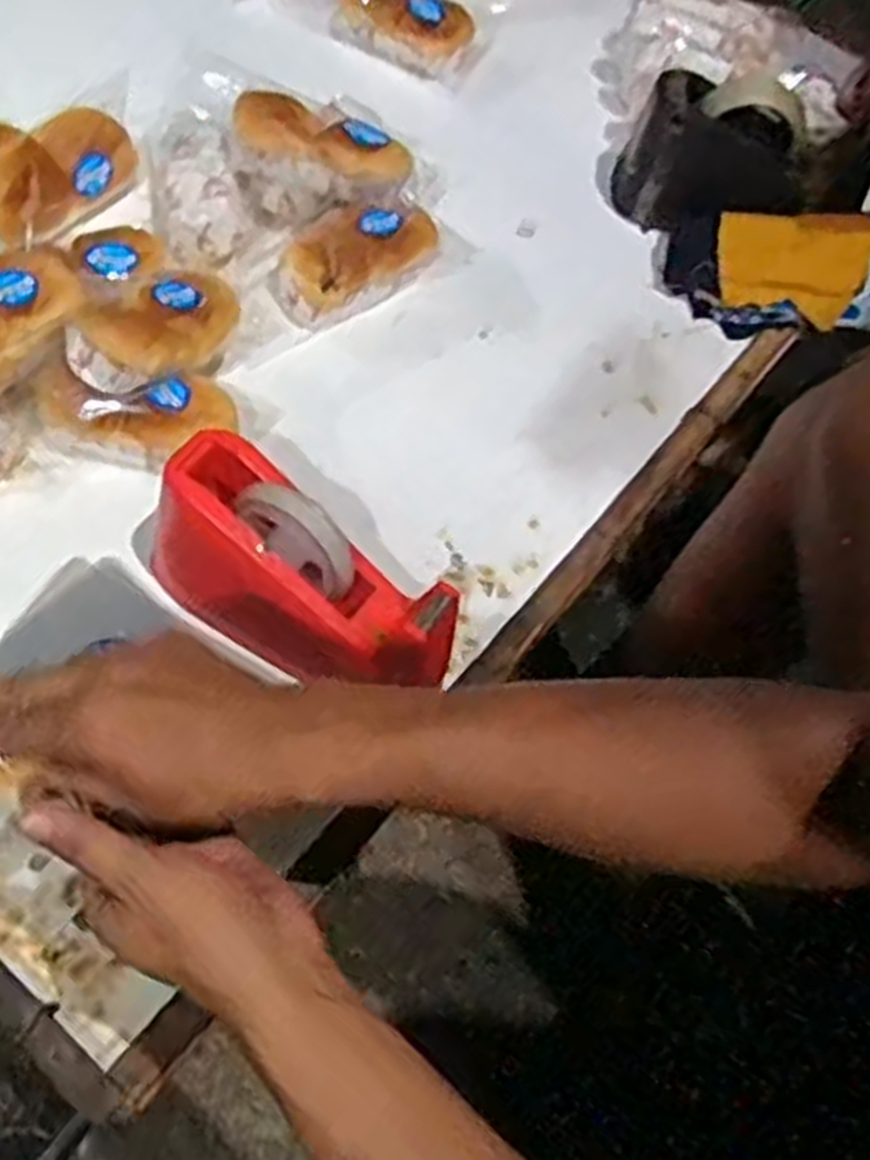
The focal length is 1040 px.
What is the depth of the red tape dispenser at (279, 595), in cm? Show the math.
Edge pixels: (160, 484), (440, 685)
Actual span ≈ 21.5 cm
Apparent span = √((440 - 160)² + (685 - 484)²) = 345 px
Distance = focal length · actual span / apparent span = 1040 · 21.5 / 345 = 64.8 cm
